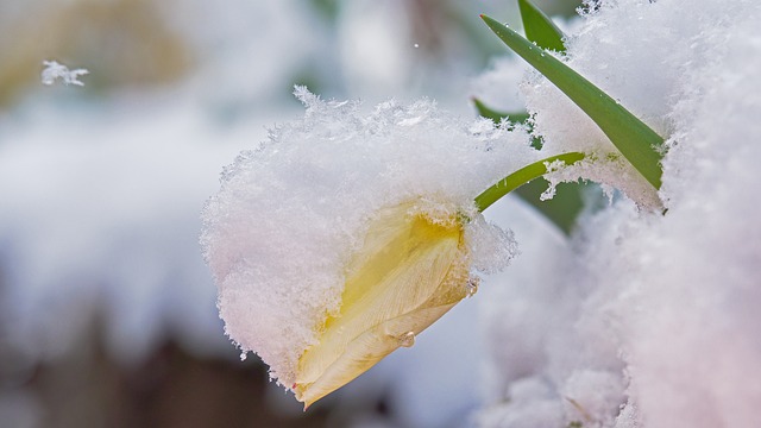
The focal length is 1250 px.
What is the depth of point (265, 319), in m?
0.265
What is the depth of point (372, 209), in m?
0.272
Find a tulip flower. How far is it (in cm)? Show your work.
Location: (388, 296)
Edge pixels: (302, 401), (454, 215)
Size in pixels = √((454 − 302)² + (401 − 215)²) = 240 px
Real size ≈ 5.2 cm
Depth = focal length × real size / size in pixels = 1250 × 5.2 / 240 = 27.1 cm
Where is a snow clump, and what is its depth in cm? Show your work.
Location: (334, 208)
Edge pixels: (218, 284), (486, 120)
Size in pixels = √((486 − 218)² + (284 − 120)²) = 314 px
Real size ≈ 6.9 cm
Depth = focal length × real size / size in pixels = 1250 × 6.9 / 314 = 27.5 cm
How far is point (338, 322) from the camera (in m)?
0.268
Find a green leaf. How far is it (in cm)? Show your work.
Location: (593, 106)
Edge pixels: (482, 16), (662, 172)
Size in pixels = √((662 − 482)² + (172 − 16)²) = 238 px
Real size ≈ 5.2 cm
Depth = focal length × real size / size in pixels = 1250 × 5.2 / 238 = 27.3 cm
